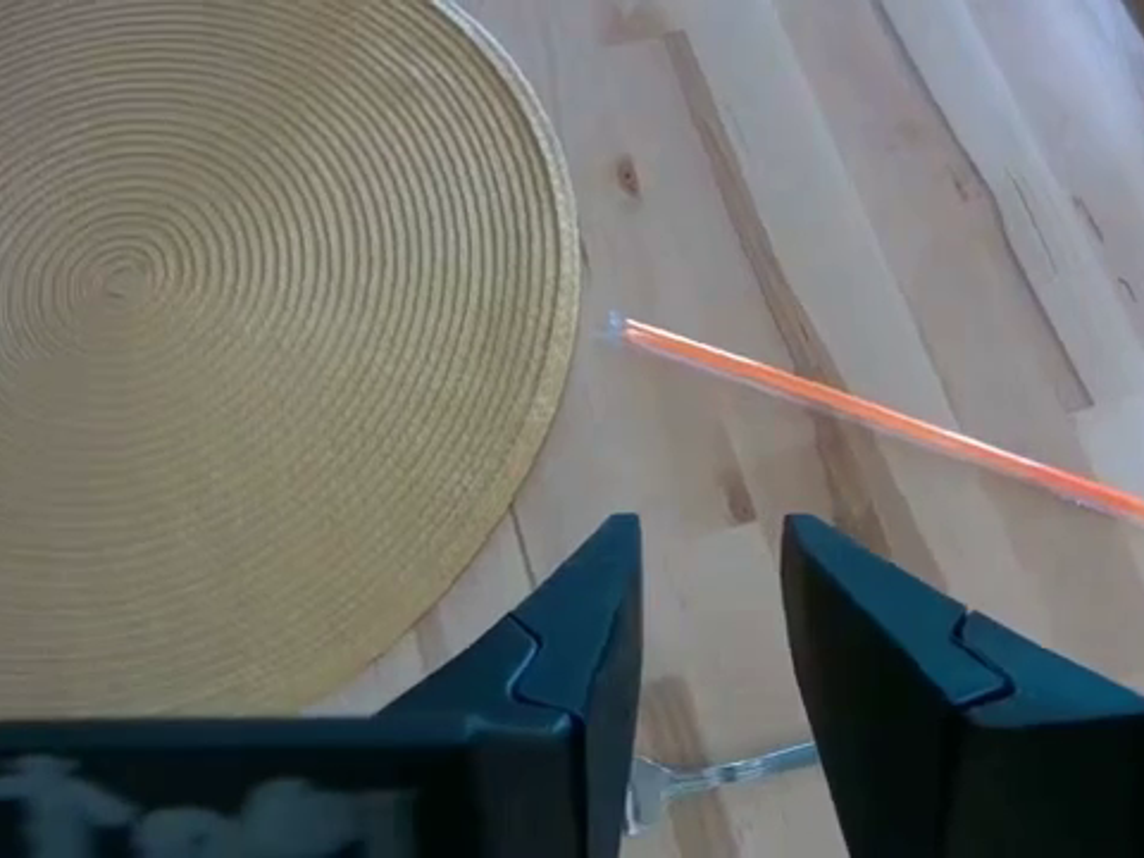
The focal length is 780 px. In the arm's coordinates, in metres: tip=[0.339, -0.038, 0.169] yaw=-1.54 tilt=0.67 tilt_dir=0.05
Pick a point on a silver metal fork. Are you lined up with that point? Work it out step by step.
Silver metal fork: pixel (723, 768)
Where the gripper would land if lowered straight down: (697, 629)
Offset right in the picture ≈ 0.009 m
Offset up in the picture ≈ -0.046 m
Picture right, in the arm's axes = (cos(yaw), sin(yaw)) = (cos(-1.54), sin(-1.54)) = (0.031, -1.000)
Picture up, in the arm's axes = (-sin(yaw), cos(yaw)) = (1.000, 0.031)
Move = offset right × picture right + offset up × picture up = 0.009 × (0.031, -1.000) + (-0.046) × (1.000, 0.031) = (-0.046, -0.010) m
Target = tip + move = (0.339, -0.038) + (-0.046, -0.010) = (0.293, -0.048) m
Distance to move = √((-0.046)² + (-0.010)²) = 0.047 m
Lined up (within 0.02 m)? 0.047 ≥ 0.02, so no
